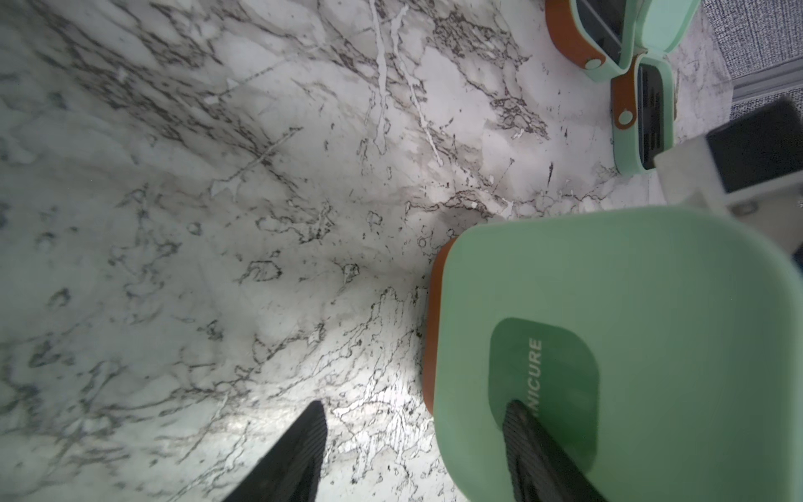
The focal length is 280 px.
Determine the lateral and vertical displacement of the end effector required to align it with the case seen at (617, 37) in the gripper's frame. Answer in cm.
right by 18.0, then up by 13.7
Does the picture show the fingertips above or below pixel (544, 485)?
above
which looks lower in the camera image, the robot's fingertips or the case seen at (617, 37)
the robot's fingertips
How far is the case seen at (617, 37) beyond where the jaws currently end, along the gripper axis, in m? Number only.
0.233
